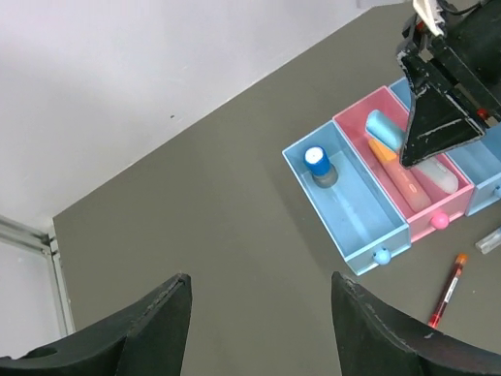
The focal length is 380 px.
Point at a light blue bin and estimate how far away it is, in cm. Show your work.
Location: (366, 228)
Endpoints: (308, 136), (387, 260)
Size in the image = sqrt((387 - 308)^2 + (260 - 136)^2) = 147 px
Real size: about 18.0 cm
Distance from the camera = focal length * real size / size in the image = 380 * 18.0 / 147 = 46.5 cm
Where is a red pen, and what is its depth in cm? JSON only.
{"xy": [457, 268], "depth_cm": 42.1}
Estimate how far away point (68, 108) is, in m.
0.526
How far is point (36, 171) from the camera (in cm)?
58.9
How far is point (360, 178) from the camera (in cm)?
49.9
